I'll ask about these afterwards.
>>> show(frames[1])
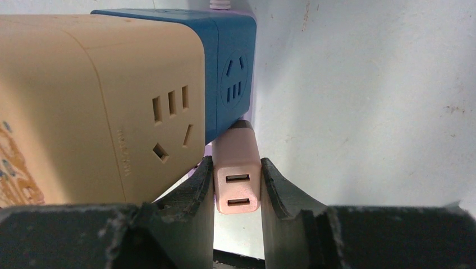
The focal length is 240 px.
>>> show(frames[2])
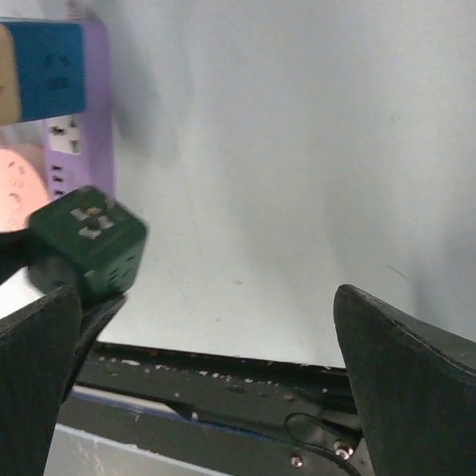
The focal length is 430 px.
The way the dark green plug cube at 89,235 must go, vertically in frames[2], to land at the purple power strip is up.
